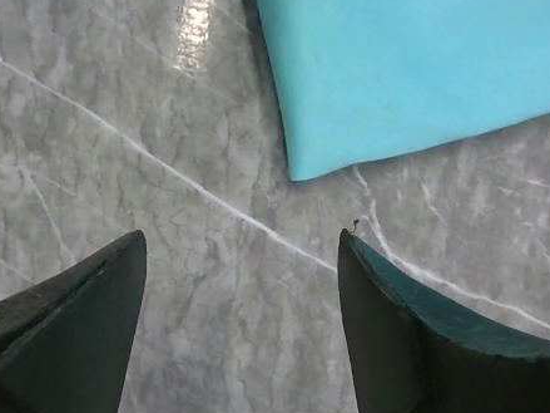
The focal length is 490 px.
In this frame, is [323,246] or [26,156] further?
[323,246]

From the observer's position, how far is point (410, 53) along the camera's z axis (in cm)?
24.1

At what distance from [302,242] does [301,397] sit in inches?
3.26

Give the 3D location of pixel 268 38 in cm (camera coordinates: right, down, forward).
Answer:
(-0.3, -7.7, 22.4)

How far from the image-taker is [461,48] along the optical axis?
249 millimetres

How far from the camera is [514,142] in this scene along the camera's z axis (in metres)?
0.29

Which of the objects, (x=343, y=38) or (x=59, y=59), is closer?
(x=59, y=59)

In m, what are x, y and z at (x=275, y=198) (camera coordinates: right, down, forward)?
(0.000, -0.004, 0.245)

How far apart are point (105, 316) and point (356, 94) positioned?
0.547 ft

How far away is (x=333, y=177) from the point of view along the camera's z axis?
253 mm

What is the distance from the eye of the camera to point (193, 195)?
9.13 inches

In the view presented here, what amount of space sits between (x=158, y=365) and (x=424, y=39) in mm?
205

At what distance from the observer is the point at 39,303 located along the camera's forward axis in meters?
0.09

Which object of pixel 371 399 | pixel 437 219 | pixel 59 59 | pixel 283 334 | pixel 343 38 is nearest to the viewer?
pixel 371 399

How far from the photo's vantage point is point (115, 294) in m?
0.12

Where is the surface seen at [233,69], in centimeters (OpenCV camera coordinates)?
(-2.0, -6.5, 23.0)

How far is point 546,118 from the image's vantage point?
0.956ft

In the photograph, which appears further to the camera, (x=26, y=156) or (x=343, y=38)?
(x=343, y=38)

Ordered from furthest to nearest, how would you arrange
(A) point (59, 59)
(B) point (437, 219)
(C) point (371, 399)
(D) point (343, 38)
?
(B) point (437, 219) > (D) point (343, 38) > (A) point (59, 59) > (C) point (371, 399)

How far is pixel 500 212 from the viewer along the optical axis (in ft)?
0.95

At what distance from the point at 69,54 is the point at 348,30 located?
12.8 cm

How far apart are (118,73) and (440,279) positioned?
7.97 inches

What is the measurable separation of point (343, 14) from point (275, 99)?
0.05 meters
